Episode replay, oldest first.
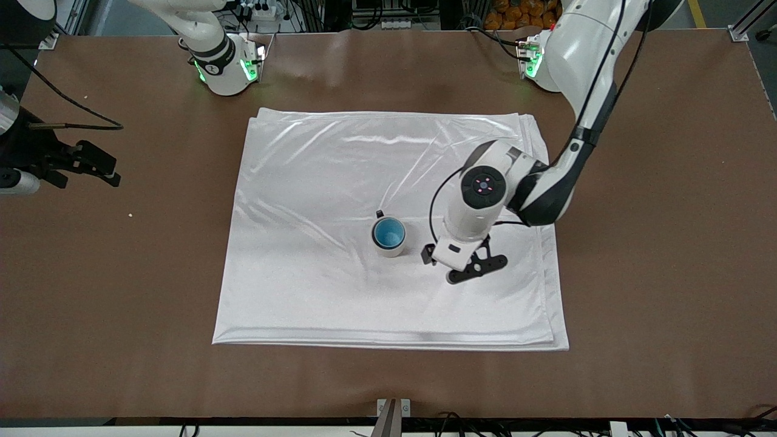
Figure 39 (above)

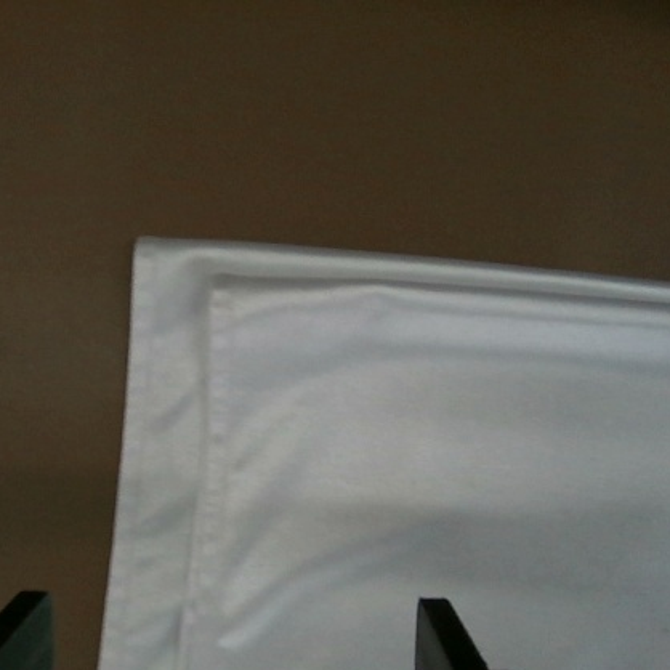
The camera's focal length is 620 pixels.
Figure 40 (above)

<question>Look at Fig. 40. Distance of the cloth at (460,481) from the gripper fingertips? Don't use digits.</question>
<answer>Eighteen centimetres</answer>
